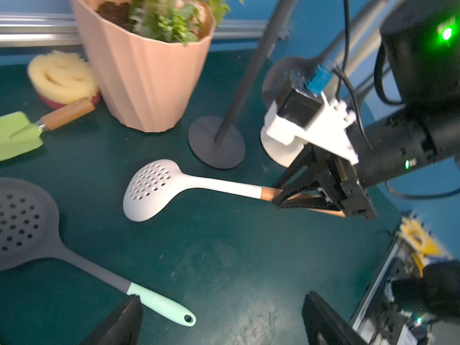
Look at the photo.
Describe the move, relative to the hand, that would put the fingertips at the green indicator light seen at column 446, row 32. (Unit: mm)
right 146 mm, up 115 mm, forward 93 mm
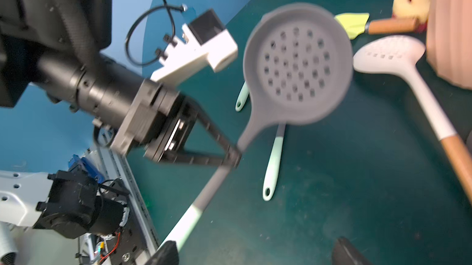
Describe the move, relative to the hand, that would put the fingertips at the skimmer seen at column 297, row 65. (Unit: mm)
right 52 mm, up 51 mm, forward 170 mm
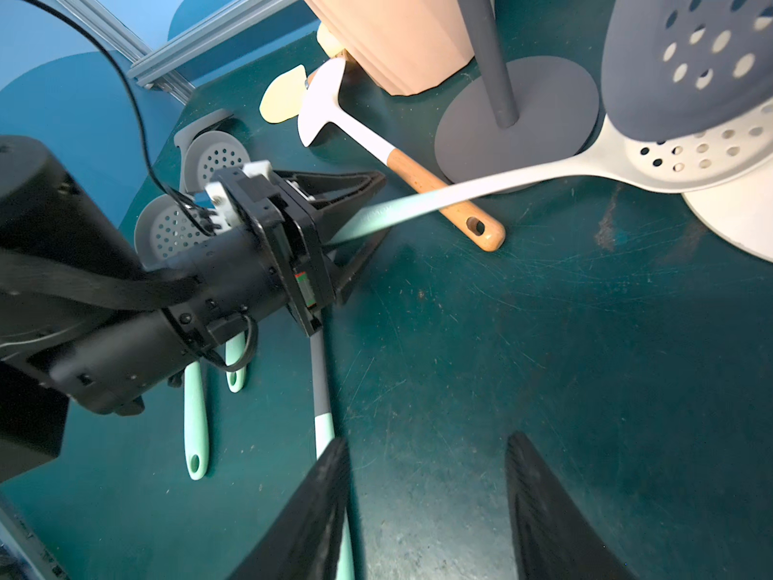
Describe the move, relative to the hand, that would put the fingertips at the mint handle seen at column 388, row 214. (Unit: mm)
left 22 mm, up 19 mm, forward 160 mm
